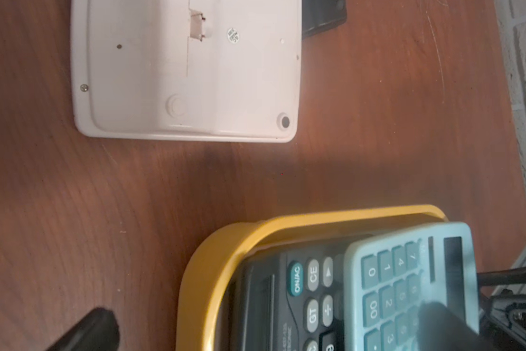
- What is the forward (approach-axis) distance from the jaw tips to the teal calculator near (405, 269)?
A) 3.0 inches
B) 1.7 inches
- A
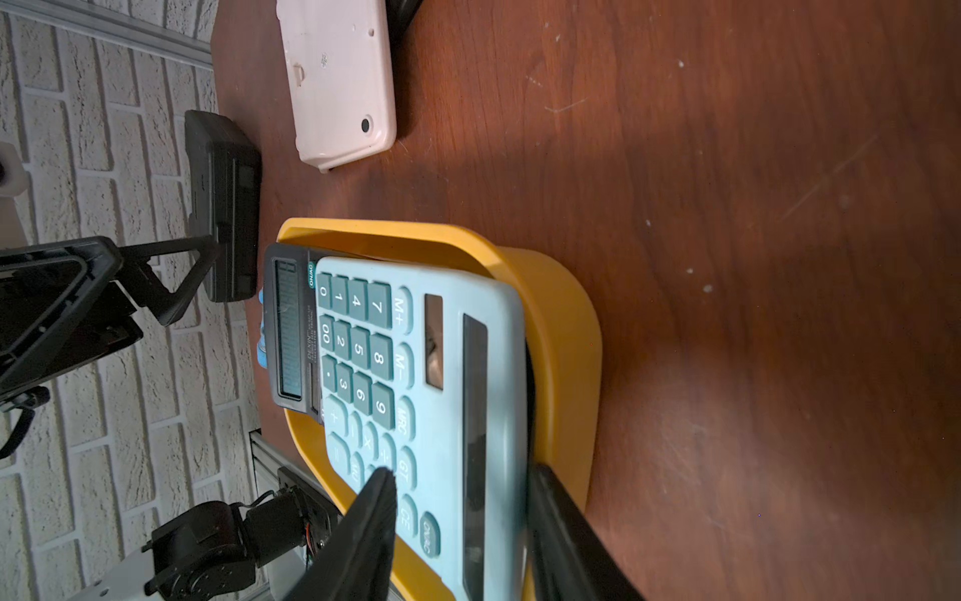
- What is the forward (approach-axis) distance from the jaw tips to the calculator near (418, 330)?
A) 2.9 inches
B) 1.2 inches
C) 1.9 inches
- B
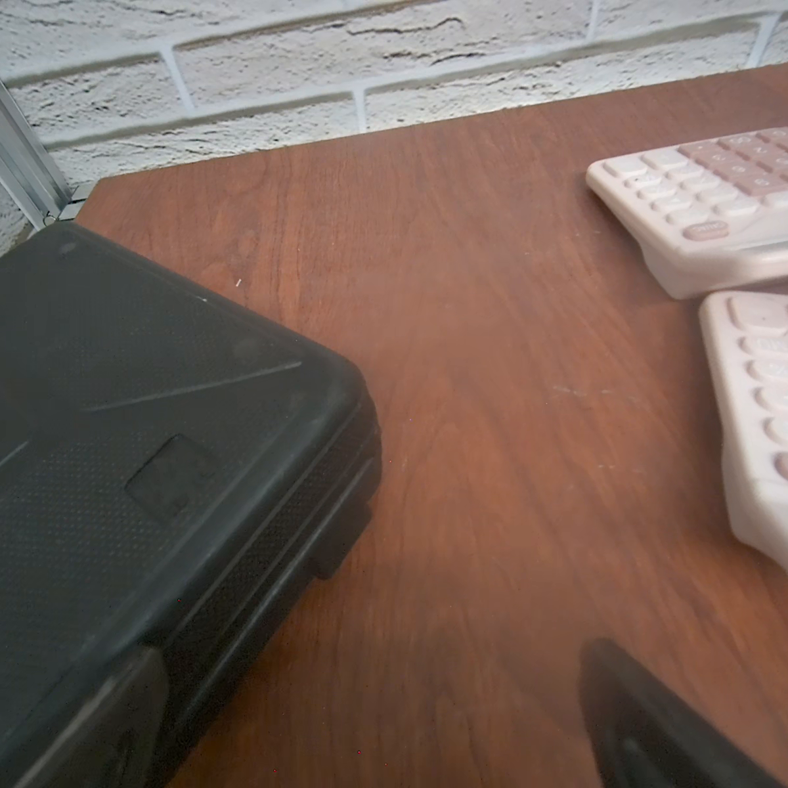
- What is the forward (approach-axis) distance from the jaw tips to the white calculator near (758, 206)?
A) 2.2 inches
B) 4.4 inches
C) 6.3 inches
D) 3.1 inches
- C
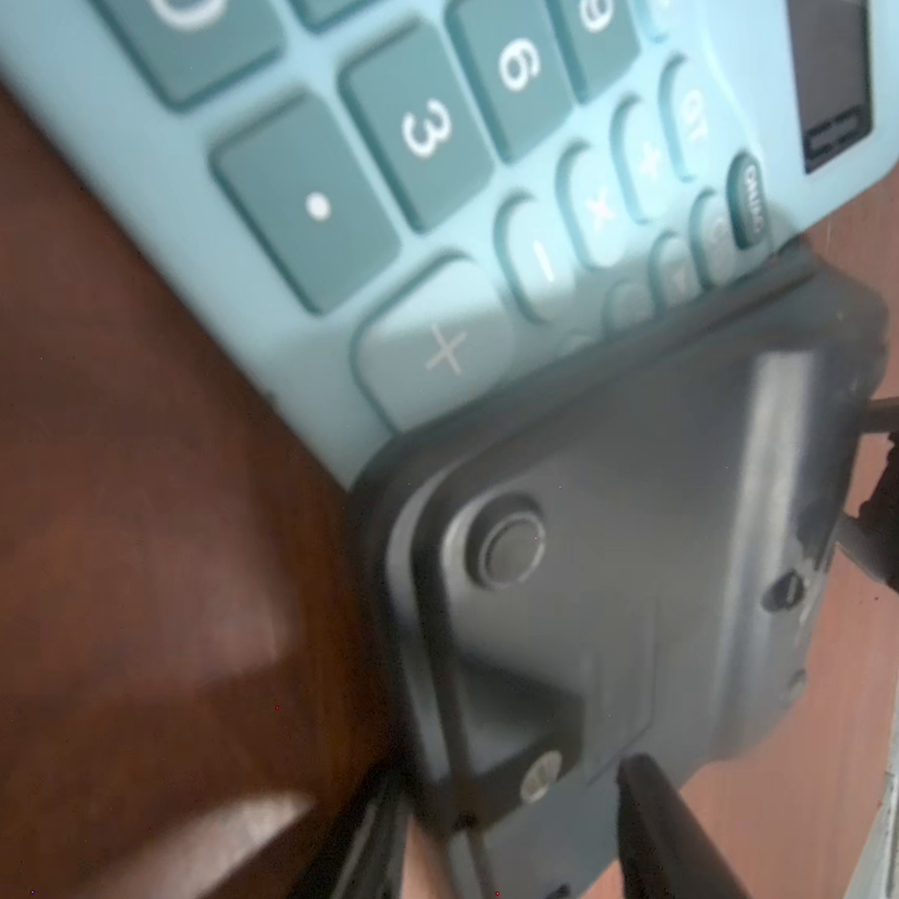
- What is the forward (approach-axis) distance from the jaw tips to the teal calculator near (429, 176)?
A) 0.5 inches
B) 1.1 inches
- A
